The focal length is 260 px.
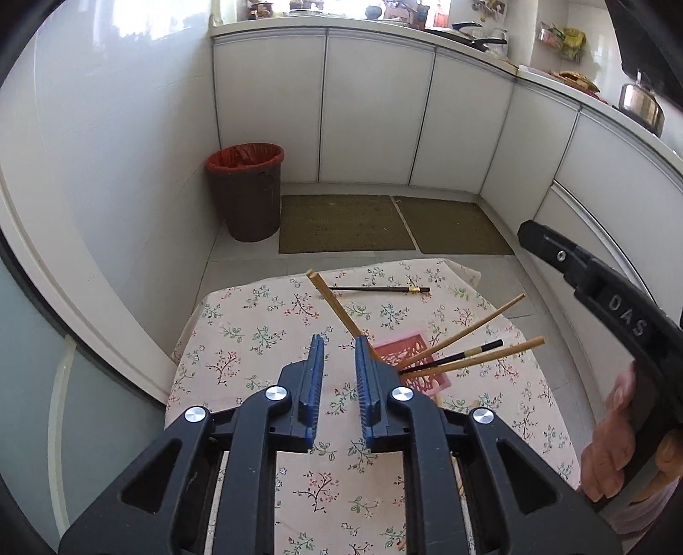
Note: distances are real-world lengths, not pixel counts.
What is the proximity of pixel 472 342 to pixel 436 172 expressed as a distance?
3.001 ft

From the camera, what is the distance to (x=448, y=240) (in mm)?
1005

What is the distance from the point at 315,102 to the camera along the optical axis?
790 millimetres

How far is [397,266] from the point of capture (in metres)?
0.476

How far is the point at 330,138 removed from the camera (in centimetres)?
91.3

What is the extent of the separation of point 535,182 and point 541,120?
0.854 feet

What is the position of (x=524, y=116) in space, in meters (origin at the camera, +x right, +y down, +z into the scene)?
(0.750, -0.664, 0.723)

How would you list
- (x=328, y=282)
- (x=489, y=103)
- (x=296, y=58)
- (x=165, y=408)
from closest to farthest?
(x=165, y=408) < (x=328, y=282) < (x=296, y=58) < (x=489, y=103)

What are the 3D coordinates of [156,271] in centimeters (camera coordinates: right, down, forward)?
(-42.0, -1.7, 49.0)

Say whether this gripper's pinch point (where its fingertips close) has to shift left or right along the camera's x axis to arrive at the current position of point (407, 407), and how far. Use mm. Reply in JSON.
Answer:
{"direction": "right", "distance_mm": 22}

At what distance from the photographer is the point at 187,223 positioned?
0.659 metres

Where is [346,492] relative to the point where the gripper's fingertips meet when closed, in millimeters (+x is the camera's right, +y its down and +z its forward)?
(7, 221, 108)

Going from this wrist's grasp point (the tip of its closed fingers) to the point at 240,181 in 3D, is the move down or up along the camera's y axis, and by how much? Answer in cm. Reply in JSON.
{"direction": "up", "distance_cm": 32.5}

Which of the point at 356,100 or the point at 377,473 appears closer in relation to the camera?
the point at 377,473

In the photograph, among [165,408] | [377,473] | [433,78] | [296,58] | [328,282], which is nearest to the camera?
[377,473]

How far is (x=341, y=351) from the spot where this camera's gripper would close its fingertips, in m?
0.250

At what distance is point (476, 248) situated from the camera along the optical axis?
98.8cm

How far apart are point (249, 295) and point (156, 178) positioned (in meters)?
0.374

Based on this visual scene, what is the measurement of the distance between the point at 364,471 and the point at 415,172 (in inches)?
43.65

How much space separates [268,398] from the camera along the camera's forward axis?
0.078 meters

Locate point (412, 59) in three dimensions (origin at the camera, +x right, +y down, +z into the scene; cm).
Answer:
(25.6, -79.3, 67.5)

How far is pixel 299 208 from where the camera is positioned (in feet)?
3.471

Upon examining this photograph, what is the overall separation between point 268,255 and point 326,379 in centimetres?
61.5

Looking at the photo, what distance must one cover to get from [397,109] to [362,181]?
35.3cm

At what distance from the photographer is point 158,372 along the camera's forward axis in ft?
0.971

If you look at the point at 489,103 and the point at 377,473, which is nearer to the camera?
the point at 377,473

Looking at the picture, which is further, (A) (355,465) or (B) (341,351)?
(B) (341,351)
